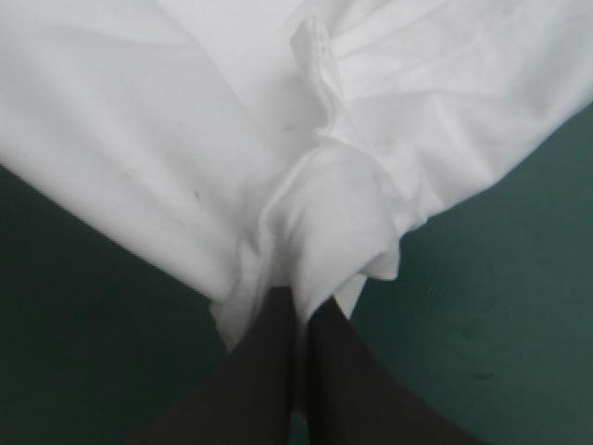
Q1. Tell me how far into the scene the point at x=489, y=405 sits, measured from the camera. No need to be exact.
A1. 21 cm

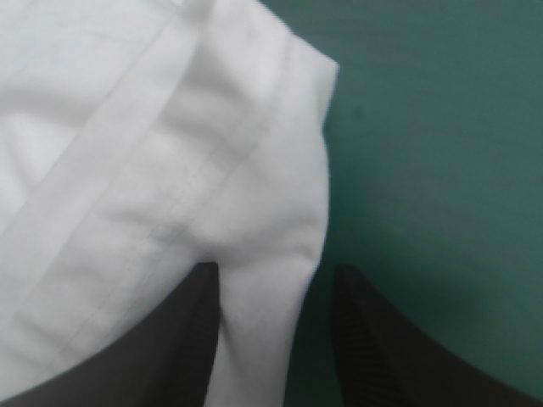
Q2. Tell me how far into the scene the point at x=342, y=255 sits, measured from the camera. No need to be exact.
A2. 14 cm

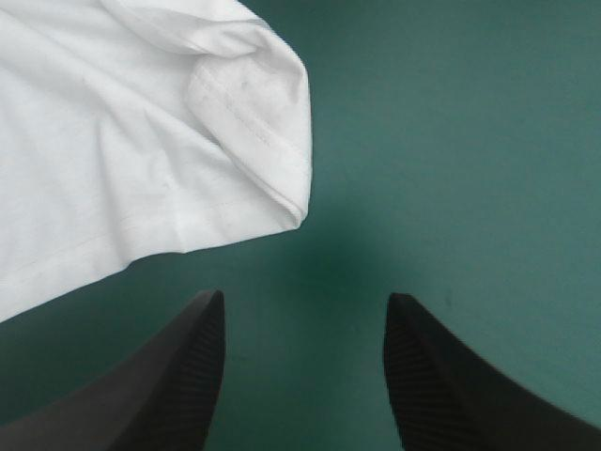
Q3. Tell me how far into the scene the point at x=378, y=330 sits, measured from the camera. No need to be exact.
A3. 23 cm

